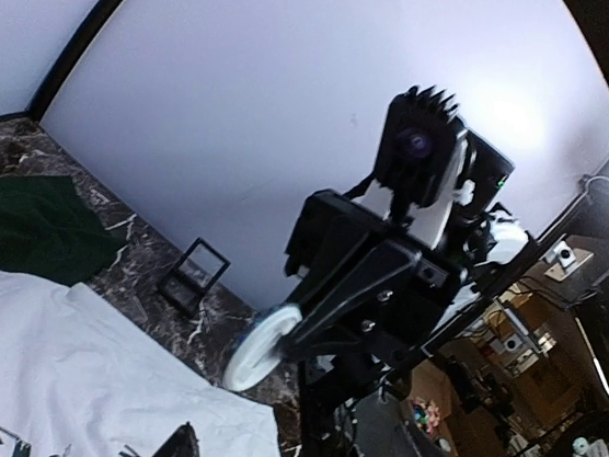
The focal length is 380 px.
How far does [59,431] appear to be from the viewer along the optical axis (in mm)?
251

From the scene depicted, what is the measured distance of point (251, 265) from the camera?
76.0 cm

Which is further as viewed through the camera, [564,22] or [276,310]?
[564,22]

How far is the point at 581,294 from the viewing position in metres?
0.637

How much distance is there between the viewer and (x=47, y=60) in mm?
542

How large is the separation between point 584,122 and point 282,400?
0.869 meters

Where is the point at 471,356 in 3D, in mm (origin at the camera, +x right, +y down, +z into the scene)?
(1873, 1404, 3744)

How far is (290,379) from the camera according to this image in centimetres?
63.0

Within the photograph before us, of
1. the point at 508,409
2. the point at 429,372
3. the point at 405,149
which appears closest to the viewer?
the point at 405,149

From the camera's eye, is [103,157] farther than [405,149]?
Yes

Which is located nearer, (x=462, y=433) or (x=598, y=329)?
(x=462, y=433)

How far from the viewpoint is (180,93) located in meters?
0.637

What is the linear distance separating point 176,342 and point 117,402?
6.20 inches

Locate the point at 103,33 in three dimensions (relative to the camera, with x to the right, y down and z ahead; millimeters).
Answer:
(-381, -381, 586)

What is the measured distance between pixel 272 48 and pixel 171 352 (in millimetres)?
524

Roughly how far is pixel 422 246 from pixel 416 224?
0.043 feet

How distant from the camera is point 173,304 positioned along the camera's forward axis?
1.759ft

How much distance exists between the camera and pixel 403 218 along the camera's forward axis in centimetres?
20.4

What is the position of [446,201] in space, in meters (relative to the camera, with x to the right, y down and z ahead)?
(0.077, -0.015, 0.194)

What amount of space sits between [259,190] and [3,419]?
567 millimetres

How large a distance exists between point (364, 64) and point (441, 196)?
0.523 meters

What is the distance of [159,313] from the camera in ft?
1.634

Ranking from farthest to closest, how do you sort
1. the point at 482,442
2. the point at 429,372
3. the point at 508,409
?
the point at 508,409 > the point at 482,442 > the point at 429,372
